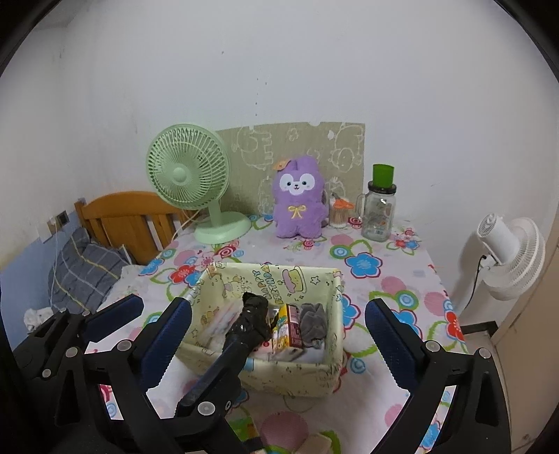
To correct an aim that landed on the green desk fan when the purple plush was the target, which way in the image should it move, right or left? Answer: right
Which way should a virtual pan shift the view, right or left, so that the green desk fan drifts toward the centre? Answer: left
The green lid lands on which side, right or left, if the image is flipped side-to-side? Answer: left
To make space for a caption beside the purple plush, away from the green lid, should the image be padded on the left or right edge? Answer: left
